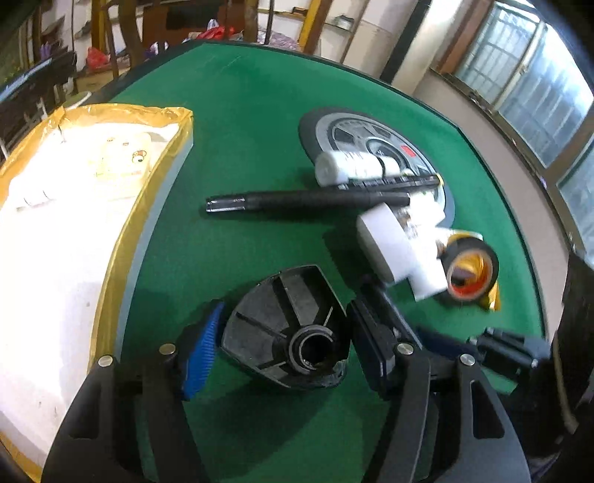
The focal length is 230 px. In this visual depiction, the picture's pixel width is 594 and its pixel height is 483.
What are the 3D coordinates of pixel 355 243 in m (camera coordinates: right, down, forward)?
(0.050, -0.002, 0.161)

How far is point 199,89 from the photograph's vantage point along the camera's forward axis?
0.230 m

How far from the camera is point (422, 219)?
0.148m

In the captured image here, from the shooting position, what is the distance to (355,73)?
42.8 centimetres

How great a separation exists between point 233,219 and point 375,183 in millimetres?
104

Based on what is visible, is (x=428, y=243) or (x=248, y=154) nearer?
(x=428, y=243)

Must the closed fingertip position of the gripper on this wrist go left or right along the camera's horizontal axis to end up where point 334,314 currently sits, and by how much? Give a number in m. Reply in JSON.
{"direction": "right", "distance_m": 0.025}

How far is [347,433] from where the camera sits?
3.73 inches

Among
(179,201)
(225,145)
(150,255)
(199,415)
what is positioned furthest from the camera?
(225,145)

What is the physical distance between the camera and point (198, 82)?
24.0 centimetres

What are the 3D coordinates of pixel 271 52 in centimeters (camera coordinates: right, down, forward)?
(-3.4, -44.7, 38.9)

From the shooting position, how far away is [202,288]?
120 millimetres

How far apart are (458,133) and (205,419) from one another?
2.562 ft

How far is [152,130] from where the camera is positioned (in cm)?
15.0

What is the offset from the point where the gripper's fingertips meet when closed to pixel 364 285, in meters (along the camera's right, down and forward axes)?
(0.050, -0.009, 0.010)

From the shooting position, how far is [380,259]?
12.7 cm

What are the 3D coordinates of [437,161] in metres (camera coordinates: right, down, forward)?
(0.240, -0.134, 0.287)

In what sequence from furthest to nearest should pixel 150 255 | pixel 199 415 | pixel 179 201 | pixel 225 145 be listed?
pixel 225 145 > pixel 179 201 > pixel 150 255 > pixel 199 415

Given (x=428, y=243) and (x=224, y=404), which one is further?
(x=428, y=243)

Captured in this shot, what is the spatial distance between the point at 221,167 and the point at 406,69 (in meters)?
1.832

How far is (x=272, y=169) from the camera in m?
0.179

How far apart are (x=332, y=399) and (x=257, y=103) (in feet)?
0.955

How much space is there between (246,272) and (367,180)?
10.9 centimetres

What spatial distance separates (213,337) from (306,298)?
0.051m

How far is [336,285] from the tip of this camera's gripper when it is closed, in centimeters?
3.5

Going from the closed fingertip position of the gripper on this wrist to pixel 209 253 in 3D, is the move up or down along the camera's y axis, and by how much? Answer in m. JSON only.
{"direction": "up", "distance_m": 0.030}
